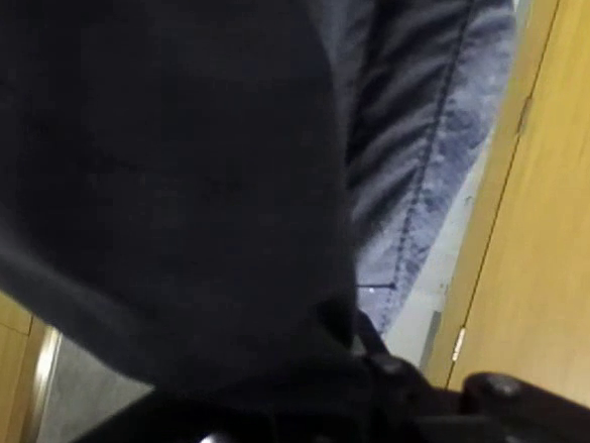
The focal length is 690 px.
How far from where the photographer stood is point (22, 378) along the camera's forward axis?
2451mm

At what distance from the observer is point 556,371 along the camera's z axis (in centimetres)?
200.2

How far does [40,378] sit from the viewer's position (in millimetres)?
2428

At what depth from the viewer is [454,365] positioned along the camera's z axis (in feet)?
6.806

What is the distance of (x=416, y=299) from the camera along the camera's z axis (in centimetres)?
216.4

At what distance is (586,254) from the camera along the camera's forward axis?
6.566 ft

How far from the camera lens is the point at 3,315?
249.0 cm

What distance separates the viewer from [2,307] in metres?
2.490
